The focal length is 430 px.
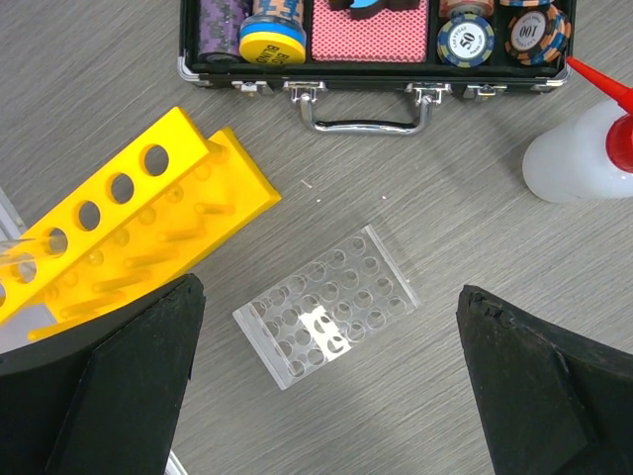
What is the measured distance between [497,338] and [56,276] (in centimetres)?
31.1

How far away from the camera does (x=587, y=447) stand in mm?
70

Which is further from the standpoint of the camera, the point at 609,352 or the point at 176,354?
the point at 176,354

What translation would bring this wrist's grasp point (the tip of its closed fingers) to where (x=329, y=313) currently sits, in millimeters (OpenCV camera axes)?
(7, 42, 193)

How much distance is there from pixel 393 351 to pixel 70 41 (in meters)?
0.403

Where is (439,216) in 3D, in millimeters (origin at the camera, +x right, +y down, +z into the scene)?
(103, -18, 352)

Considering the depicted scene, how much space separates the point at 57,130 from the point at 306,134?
23.4cm

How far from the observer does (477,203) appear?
347 mm

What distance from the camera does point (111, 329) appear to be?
0.317ft

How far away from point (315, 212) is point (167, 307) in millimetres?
257

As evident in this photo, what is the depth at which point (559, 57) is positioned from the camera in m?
0.303

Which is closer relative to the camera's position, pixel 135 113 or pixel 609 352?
pixel 609 352

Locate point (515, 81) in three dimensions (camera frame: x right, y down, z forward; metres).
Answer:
(0.145, -0.113, 0.302)

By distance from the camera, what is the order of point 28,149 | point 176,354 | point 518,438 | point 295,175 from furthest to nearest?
point 28,149 → point 295,175 → point 176,354 → point 518,438

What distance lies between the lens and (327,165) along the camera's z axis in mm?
366

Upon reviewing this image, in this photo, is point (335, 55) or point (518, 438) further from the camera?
point (335, 55)

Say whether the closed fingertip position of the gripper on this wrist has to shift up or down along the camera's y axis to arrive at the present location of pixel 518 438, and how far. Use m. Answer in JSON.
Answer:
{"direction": "down", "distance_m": 0.028}

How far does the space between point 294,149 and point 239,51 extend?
87 mm

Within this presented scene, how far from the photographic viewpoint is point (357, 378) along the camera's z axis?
1.213 ft

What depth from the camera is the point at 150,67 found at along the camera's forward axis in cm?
38.7

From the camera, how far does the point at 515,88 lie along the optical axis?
1.032ft

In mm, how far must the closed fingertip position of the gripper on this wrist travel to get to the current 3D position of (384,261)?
198

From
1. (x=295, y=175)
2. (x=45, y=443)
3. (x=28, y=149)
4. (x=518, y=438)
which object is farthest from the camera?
(x=28, y=149)

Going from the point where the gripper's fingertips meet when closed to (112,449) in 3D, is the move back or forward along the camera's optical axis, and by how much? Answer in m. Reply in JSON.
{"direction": "back", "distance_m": 0.059}

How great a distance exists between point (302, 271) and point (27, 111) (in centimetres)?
30.4

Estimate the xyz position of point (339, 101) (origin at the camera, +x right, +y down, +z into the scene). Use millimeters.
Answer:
(20, -115, 361)

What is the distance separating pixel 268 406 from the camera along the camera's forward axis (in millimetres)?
384
